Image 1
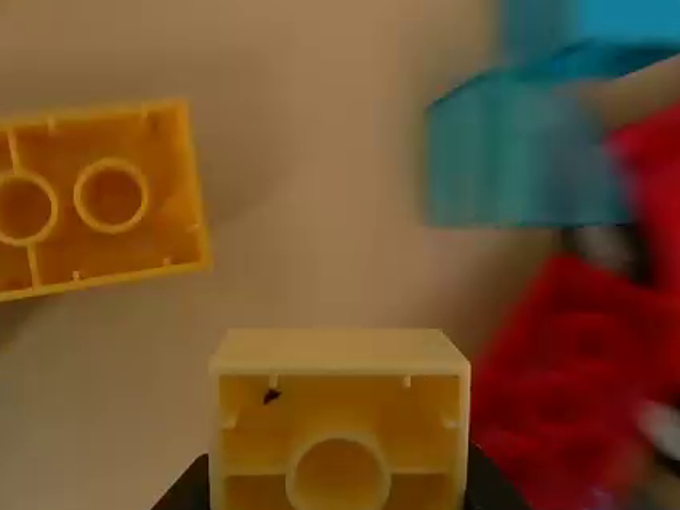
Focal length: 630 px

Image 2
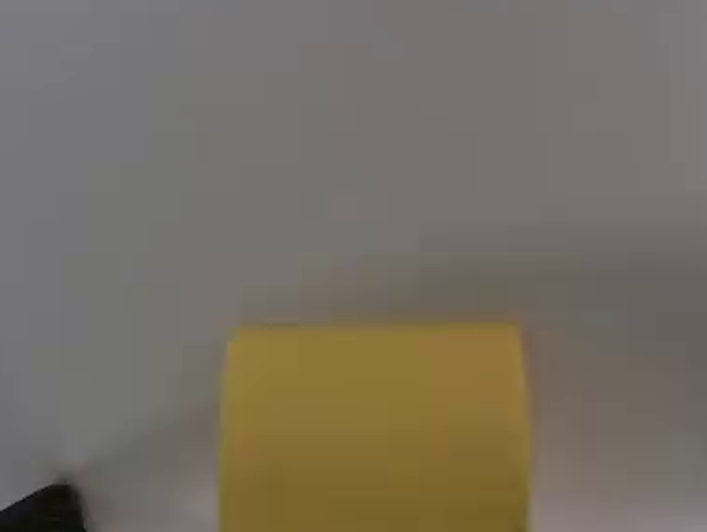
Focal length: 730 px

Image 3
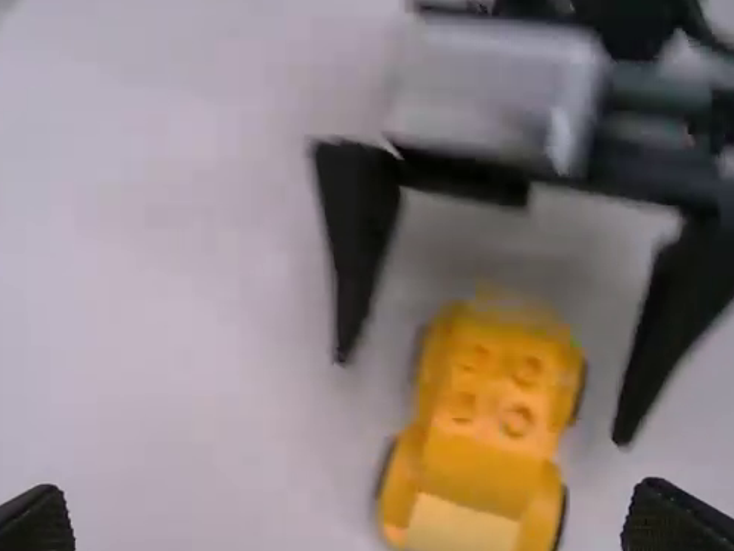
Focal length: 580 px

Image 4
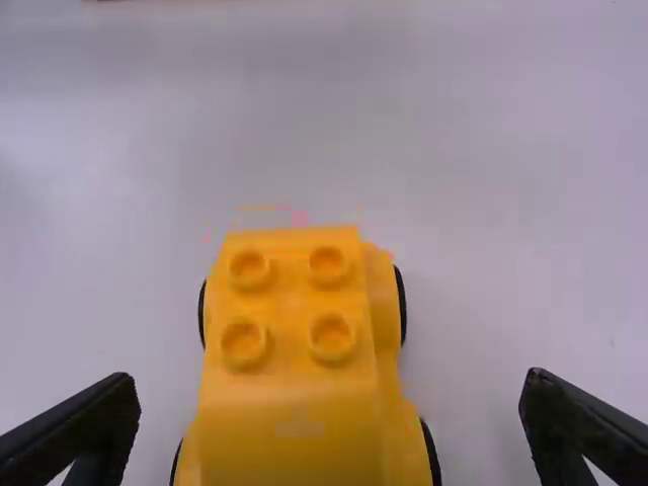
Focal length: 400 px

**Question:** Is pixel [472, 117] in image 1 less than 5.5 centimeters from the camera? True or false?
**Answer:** False.

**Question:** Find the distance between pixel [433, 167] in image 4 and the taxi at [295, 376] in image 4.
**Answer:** 14.1 centimeters.

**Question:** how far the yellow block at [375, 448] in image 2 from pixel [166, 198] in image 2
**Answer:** 3.3 centimeters.

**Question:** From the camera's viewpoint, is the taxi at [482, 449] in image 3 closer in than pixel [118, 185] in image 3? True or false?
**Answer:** True.

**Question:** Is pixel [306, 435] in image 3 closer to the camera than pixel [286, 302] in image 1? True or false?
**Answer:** False.

